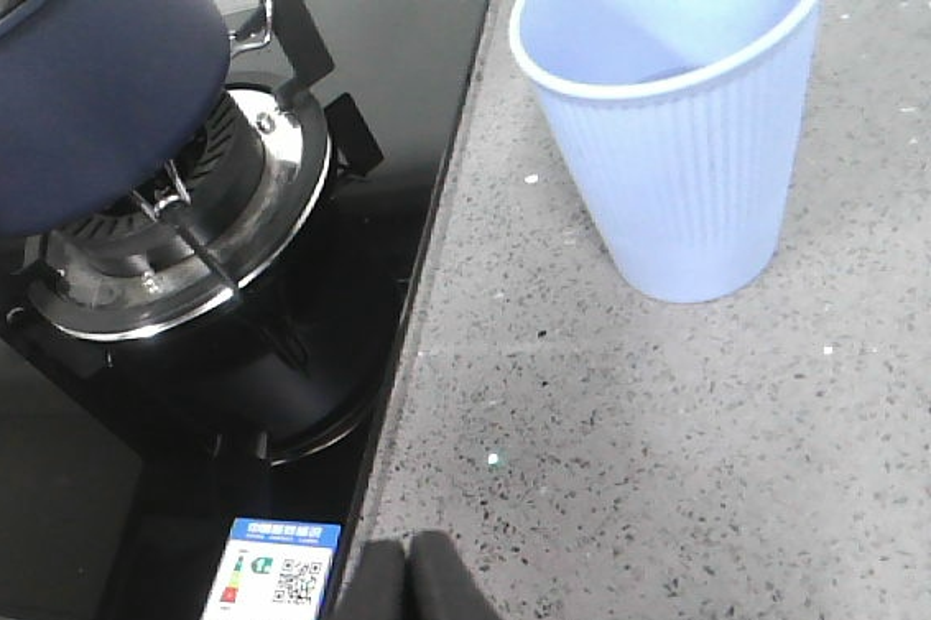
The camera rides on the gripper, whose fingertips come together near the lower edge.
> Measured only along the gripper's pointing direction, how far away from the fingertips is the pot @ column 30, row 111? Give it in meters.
0.213
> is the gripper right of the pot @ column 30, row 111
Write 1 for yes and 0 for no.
1
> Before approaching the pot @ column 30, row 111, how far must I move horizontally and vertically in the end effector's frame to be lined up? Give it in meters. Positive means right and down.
-0.135, -0.058
